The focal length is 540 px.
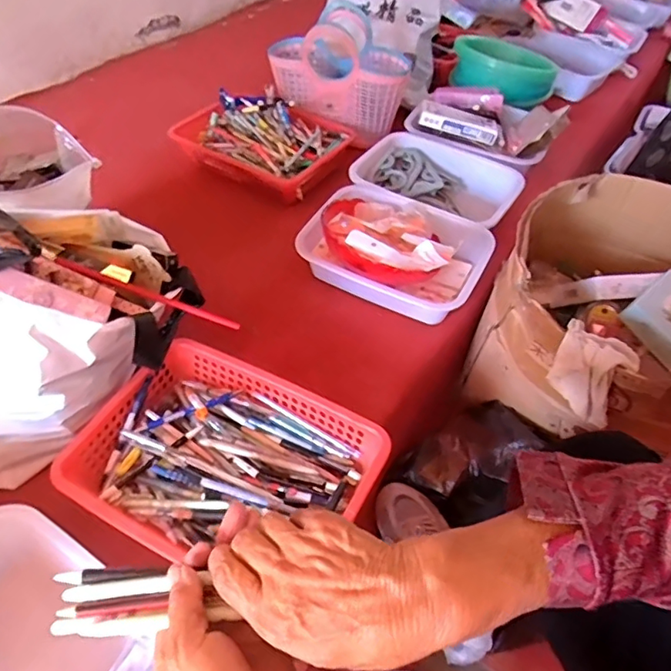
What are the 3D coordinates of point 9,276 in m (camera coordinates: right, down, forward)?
(-0.345, -0.063, 0.573)

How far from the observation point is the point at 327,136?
108.6 cm

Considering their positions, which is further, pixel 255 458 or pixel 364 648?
pixel 255 458

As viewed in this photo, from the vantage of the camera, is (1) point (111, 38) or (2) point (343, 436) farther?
(1) point (111, 38)

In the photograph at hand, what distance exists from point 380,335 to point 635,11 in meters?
1.455

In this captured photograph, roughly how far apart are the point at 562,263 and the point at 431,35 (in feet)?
2.217

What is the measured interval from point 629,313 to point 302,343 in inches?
23.35

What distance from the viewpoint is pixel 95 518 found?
55.9cm

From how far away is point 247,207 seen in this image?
1044 millimetres

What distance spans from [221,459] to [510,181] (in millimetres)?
746

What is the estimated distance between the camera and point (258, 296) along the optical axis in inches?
41.53

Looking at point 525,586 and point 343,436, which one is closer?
point 525,586

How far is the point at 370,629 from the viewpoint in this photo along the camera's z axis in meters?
0.266

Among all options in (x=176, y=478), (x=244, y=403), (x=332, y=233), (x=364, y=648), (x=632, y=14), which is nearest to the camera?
(x=364, y=648)

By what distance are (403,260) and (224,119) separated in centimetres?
59.4

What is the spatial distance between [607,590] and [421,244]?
1.810ft

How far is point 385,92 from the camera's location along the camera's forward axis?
105.6cm

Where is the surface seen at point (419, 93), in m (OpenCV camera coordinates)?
(0.193, -0.555, 1.232)

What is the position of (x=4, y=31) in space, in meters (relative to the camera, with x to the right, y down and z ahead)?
(-0.753, -0.690, 1.237)

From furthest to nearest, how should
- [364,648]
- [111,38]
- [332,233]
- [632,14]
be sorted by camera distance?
[632,14]
[111,38]
[332,233]
[364,648]

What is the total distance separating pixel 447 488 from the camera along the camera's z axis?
79.3cm

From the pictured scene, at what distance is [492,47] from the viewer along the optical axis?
4.329ft

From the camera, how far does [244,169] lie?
39.88 inches
